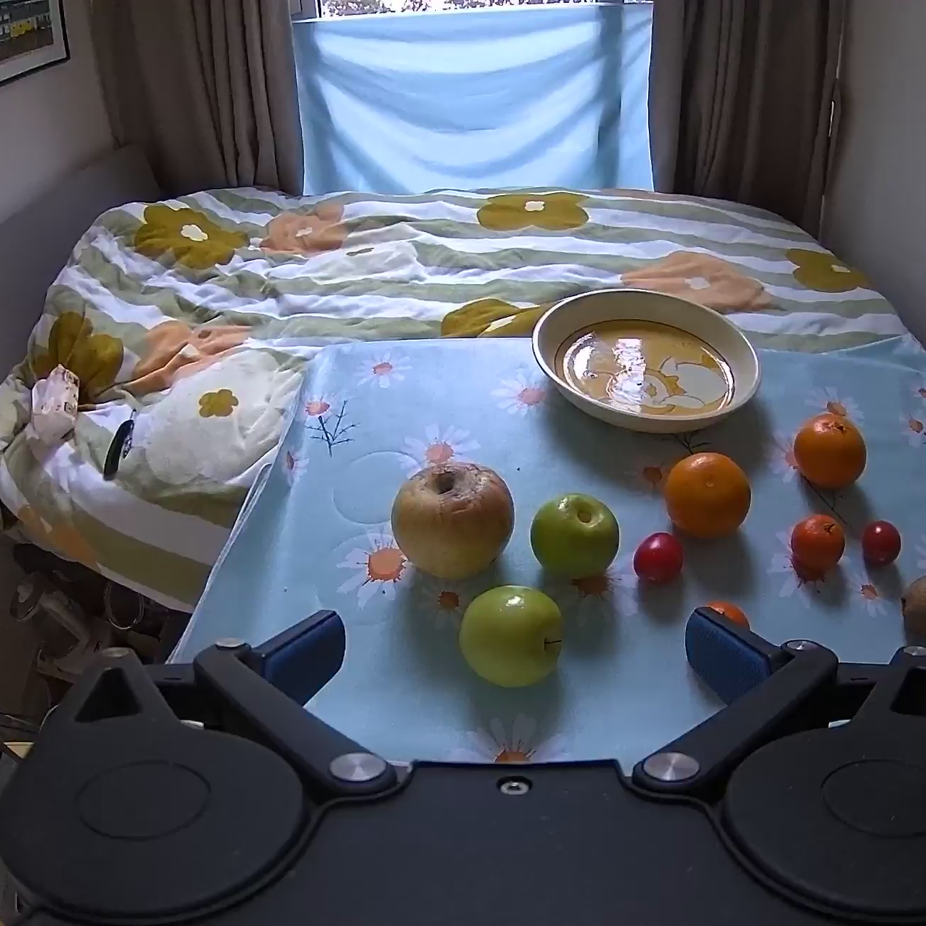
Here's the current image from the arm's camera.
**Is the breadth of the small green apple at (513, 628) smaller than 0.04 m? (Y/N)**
N.

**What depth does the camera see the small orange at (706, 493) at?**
About 322 mm.

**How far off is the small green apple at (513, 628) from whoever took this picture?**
About 263 mm.

